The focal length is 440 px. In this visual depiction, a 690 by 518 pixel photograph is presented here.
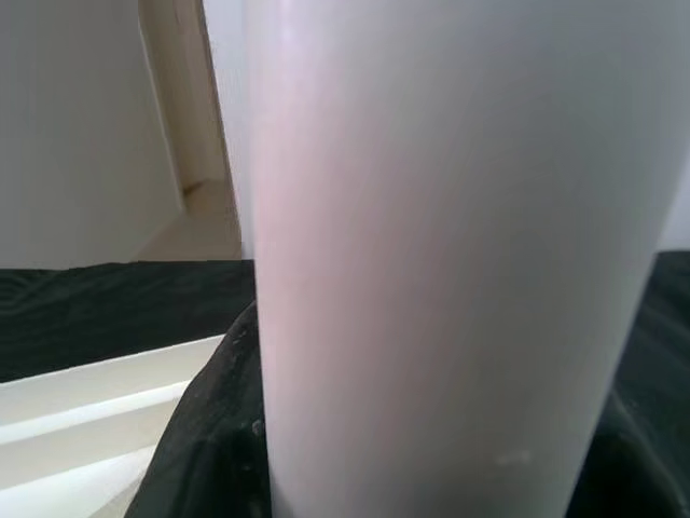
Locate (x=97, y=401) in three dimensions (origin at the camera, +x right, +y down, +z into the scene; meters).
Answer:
(-0.173, 0.101, 0.299)

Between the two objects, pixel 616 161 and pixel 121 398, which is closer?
pixel 616 161

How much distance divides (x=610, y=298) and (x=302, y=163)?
44 millimetres

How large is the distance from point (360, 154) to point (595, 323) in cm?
3.8

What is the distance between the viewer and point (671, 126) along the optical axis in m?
0.051

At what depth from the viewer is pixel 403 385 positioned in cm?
5.6

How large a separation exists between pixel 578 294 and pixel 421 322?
0.020 metres

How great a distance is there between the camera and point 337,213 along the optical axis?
0.169 ft

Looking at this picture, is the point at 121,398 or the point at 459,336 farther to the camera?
the point at 121,398

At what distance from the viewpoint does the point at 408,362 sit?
0.055 metres

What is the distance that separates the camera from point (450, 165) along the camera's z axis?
1.86 inches

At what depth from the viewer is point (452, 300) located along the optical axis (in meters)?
0.052

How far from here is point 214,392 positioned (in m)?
0.064

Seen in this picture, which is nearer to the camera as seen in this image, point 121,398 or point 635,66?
point 635,66

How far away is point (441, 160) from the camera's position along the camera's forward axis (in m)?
0.047

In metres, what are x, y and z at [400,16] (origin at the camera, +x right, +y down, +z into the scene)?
(0.005, -0.024, 0.043)

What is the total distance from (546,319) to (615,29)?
3.2 cm
